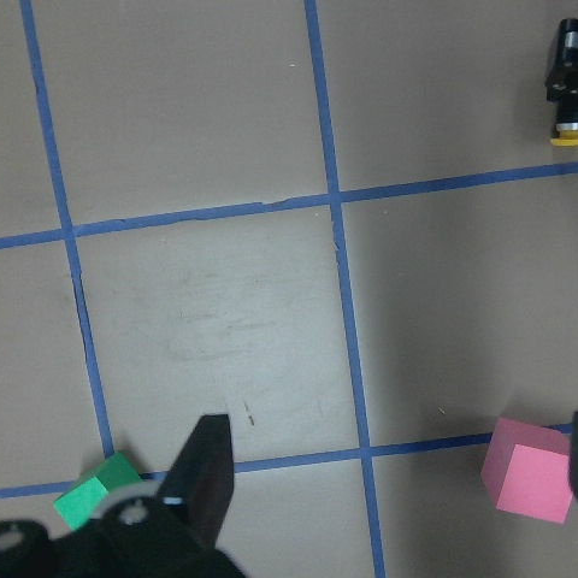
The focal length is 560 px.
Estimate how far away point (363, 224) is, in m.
0.50
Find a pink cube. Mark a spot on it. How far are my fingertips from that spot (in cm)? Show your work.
Where the fingertips would meet: at (400, 423), depth ≈ 15.9 cm
Pink cube: at (525, 466), depth ≈ 46.5 cm
Forward = object depth - fingertip depth = 46.5 - 15.9 = 30.6 cm
Right of the fingertips ≈ 12.5 cm
Down from the fingertips ≈ 11.0 cm
Distance = √(forward² + right² + down²) = √(30.6² + 12.5² + 11.0²) = 34.8 cm
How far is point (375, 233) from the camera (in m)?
0.50
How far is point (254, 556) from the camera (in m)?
0.54
